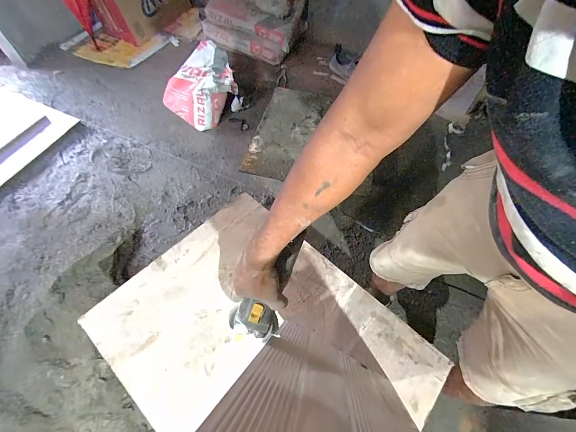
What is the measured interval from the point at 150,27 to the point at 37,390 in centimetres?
246.8

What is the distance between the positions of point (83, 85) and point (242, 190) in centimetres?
128.9

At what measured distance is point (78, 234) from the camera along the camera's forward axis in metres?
1.17

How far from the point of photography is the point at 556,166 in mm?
177

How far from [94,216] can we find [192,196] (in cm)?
42.8

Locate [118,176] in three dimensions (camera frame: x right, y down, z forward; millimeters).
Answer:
(-847, -199, 1369)

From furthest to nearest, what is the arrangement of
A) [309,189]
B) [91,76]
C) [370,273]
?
[91,76] → [370,273] → [309,189]

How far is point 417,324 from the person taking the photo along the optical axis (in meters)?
1.14

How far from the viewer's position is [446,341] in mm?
1133

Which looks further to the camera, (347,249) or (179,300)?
(347,249)

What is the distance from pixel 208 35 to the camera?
201.8cm

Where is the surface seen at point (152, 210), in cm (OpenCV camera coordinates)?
(-63.5, -2.4, 128.2)

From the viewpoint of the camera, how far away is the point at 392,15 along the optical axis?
22.9 centimetres

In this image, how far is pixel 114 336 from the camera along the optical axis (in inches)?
26.76

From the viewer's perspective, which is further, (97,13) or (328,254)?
(97,13)

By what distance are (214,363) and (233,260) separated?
0.27 meters

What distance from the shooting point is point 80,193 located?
1306 millimetres

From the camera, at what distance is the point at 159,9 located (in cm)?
217.9

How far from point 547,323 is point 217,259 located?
0.73 meters

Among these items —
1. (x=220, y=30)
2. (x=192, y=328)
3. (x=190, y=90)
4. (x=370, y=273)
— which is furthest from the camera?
(x=220, y=30)

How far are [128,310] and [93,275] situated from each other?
0.45 metres

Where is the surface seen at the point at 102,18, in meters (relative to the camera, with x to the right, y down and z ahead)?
(-1.305, -1.393, 1.924)
